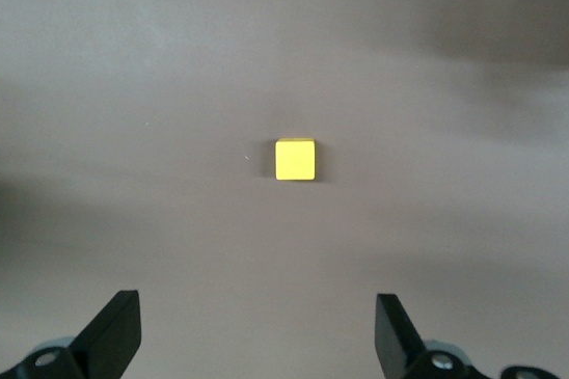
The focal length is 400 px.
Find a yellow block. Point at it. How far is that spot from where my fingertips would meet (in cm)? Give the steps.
Where the fingertips would meet: at (261, 303), depth ≈ 16.4 cm
Yellow block: at (296, 153), depth ≈ 51.7 cm
Ahead = object depth - fingertip depth = 51.7 - 16.4 = 35.3 cm
Right of the fingertips ≈ 2.1 cm
Down from the fingertips ≈ -6.5 cm
Total distance = √(ahead² + right² + down²) = √(35.3² + 2.1² + (-6.5)²) = 36.0 cm
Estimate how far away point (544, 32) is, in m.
0.520
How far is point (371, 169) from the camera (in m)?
0.559
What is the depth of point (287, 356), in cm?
60.7
